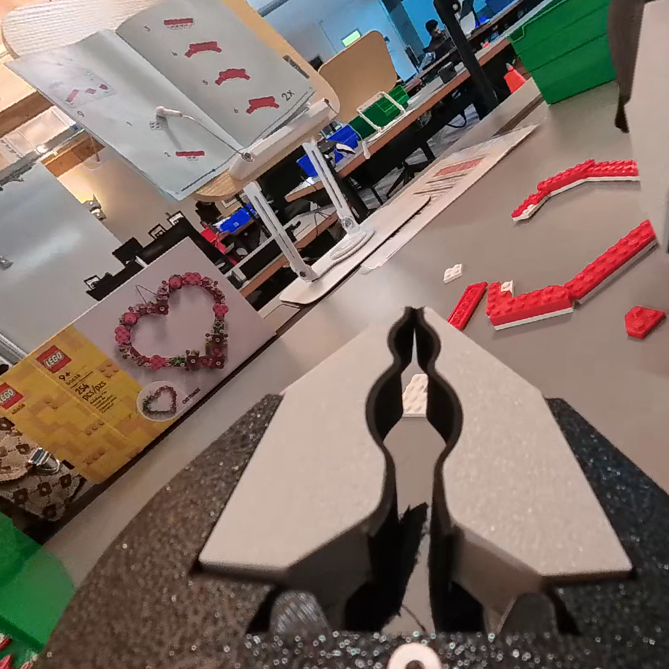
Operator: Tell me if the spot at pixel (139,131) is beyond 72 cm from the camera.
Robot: nope
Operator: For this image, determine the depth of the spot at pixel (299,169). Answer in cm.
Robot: 306.0 cm or so.
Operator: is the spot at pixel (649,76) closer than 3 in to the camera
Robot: nope
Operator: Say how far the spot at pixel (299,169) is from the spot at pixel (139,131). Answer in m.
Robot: About 2.705 m, straight-line.
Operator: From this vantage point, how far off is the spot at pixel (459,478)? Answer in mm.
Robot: Roughly 74 mm.
